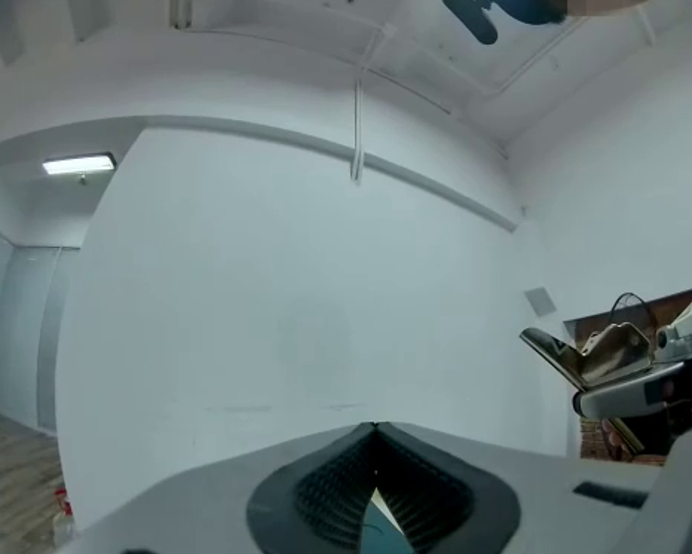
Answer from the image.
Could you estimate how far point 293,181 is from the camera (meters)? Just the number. 0.923
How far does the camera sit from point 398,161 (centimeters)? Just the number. 112.0
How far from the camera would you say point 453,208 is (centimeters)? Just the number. 123.9
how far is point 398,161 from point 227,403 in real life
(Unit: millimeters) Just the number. 1286
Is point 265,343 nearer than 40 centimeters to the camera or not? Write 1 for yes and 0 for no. 0
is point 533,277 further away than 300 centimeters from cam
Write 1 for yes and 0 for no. 0
